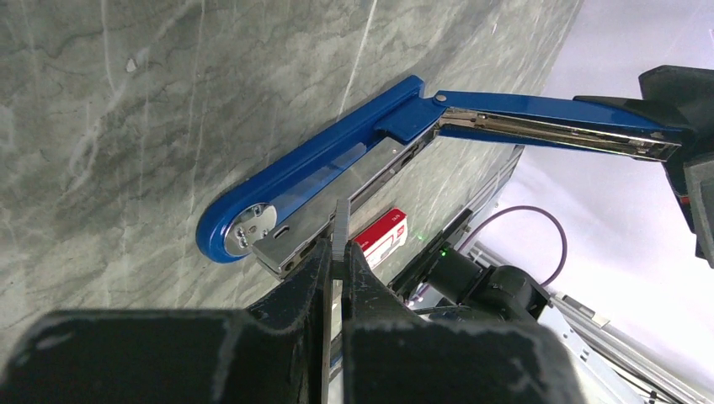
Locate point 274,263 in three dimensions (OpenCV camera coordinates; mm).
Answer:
(-33, 24, 149)

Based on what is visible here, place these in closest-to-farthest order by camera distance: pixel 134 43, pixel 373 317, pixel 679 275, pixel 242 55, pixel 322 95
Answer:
pixel 373 317, pixel 134 43, pixel 242 55, pixel 322 95, pixel 679 275

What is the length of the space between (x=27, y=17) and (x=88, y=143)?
0.107ft

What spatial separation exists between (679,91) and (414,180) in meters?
0.179

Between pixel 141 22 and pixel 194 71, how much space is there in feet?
0.067

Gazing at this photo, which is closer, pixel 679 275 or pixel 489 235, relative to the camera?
pixel 679 275

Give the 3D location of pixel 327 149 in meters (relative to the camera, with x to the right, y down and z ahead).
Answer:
(-0.014, -0.026, 0.175)

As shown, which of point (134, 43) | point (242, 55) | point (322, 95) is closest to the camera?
point (134, 43)

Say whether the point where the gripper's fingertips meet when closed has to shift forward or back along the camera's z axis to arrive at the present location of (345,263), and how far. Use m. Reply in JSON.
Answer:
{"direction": "back", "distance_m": 0.035}

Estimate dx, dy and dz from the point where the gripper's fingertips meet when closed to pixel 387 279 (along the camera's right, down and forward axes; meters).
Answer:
(0.043, 0.070, 0.275)

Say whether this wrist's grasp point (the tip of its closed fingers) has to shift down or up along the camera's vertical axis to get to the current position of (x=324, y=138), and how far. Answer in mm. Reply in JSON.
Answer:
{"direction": "up", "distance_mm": 49}

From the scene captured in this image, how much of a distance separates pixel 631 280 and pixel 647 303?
54 mm

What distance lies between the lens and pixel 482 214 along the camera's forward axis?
0.661 meters

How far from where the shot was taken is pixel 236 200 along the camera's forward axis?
0.149 meters

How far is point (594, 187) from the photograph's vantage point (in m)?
0.604

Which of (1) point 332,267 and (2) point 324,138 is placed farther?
(2) point 324,138

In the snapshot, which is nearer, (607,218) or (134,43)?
(134,43)

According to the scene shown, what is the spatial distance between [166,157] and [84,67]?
1.44 inches

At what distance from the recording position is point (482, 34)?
0.855 ft

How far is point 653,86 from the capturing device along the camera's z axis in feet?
0.668

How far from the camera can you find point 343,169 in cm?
17.9

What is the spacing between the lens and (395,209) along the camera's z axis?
0.305 m

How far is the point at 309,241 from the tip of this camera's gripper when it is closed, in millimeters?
15

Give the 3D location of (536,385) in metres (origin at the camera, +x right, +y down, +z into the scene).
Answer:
(0.015, 0.015, 0.030)

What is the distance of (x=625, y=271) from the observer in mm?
648

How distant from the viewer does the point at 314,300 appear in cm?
8.5
